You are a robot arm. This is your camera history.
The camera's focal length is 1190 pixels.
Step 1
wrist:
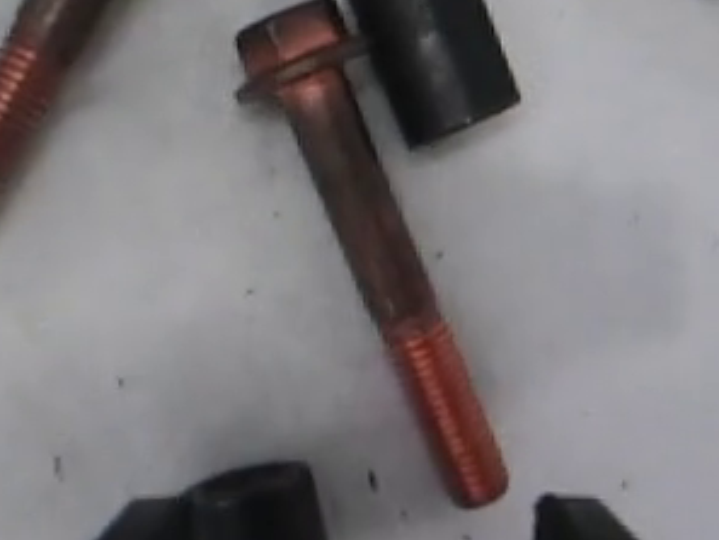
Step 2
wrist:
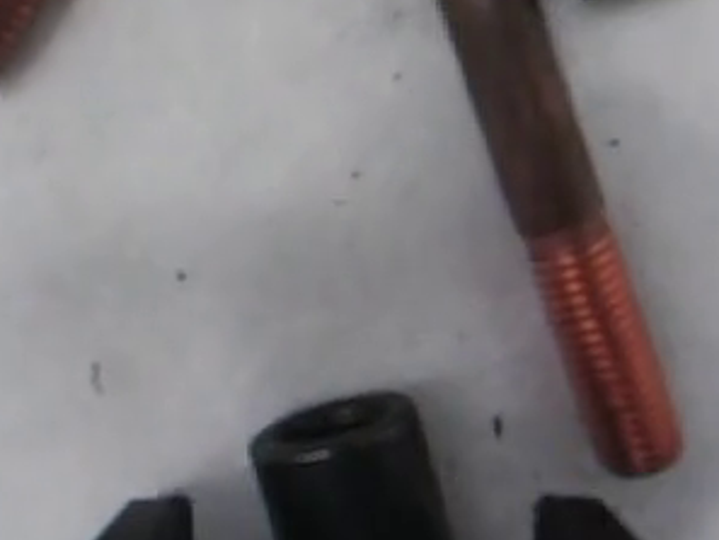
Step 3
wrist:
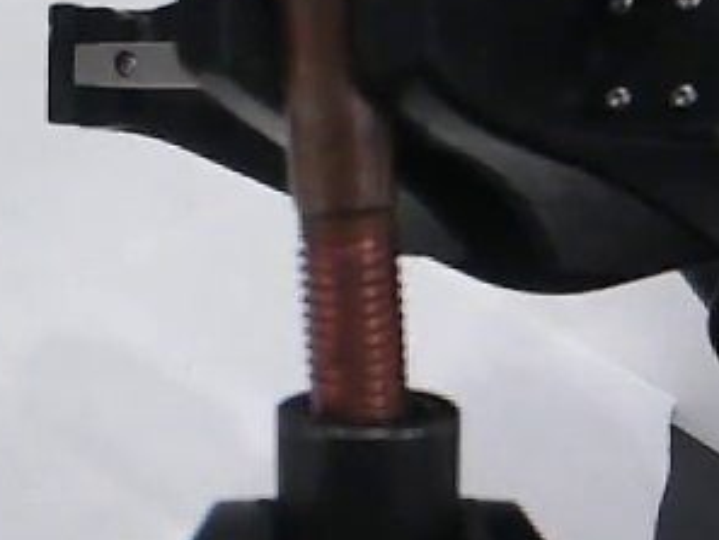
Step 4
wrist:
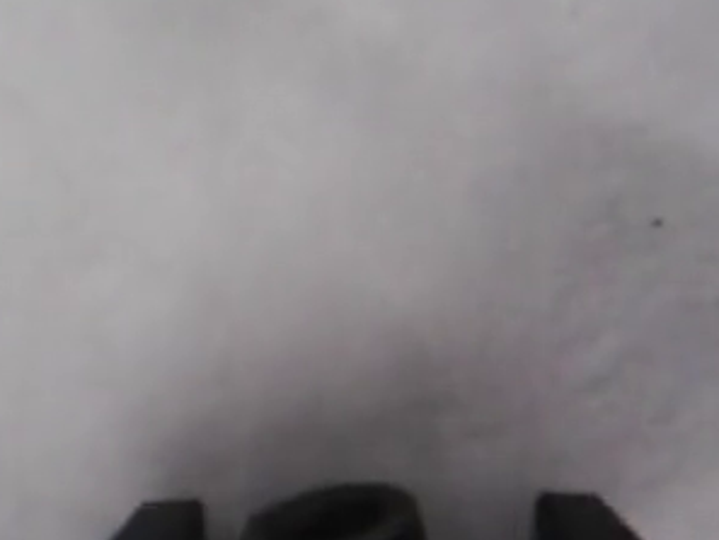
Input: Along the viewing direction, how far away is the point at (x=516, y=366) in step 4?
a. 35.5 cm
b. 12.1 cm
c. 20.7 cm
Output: b
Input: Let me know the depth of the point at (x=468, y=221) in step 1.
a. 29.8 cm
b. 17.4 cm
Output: b
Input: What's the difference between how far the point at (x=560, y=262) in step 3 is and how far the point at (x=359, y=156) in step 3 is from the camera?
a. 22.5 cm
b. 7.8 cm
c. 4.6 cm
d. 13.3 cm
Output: c
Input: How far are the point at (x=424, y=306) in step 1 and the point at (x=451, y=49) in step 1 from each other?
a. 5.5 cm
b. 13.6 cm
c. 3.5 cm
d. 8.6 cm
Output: c
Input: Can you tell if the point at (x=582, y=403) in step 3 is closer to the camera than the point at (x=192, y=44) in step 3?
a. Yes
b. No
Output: b
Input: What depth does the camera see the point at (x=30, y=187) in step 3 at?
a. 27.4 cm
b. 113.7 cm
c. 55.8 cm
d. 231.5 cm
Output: c
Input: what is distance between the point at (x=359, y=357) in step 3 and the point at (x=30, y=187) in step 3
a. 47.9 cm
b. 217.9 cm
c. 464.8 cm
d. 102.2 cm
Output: a
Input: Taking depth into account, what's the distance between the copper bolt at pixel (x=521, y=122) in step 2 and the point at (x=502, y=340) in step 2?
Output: 2.5 cm
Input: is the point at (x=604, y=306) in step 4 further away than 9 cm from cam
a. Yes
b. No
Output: a
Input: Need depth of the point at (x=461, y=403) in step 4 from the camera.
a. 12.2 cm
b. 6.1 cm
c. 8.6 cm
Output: a
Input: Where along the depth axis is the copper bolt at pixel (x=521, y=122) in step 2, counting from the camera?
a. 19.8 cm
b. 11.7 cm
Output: b
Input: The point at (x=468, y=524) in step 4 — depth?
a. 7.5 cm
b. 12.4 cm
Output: b
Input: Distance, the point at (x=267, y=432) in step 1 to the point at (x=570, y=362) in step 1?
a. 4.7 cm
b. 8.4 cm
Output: a
